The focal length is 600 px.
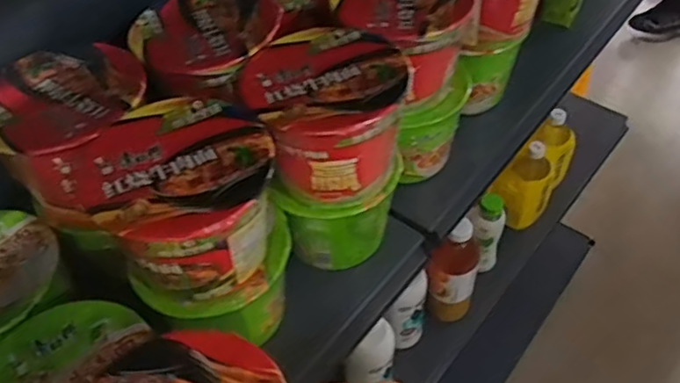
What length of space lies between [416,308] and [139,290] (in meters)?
0.56

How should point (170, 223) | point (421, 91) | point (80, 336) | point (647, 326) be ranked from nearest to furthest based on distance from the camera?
point (170, 223) < point (80, 336) < point (421, 91) < point (647, 326)

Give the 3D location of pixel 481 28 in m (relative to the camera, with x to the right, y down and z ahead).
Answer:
(0.149, -0.171, 0.627)

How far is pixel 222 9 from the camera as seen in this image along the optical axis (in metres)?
0.55

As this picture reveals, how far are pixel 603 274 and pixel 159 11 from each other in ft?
4.88

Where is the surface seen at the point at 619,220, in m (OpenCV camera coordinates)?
(0.790, 0.083, 1.687)

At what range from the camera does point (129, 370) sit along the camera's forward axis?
35.9 centimetres

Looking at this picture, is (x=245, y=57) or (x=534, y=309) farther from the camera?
(x=534, y=309)

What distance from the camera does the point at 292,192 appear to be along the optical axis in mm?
523

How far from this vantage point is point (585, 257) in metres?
1.69

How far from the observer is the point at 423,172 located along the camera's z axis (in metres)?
0.66

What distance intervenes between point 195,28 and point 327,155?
0.18m

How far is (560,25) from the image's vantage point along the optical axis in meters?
0.84

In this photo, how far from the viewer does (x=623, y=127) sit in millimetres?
1372

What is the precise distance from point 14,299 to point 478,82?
514 mm

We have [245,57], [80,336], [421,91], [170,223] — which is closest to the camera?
[170,223]

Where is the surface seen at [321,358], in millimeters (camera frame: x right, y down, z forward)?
(-21, 194, 691)

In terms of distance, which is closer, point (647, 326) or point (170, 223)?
point (170, 223)

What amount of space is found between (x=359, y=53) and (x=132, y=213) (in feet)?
0.74

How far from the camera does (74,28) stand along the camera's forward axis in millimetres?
531

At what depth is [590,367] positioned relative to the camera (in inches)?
63.05

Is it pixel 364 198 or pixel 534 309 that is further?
pixel 534 309

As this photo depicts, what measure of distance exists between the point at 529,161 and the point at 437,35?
2.104 feet
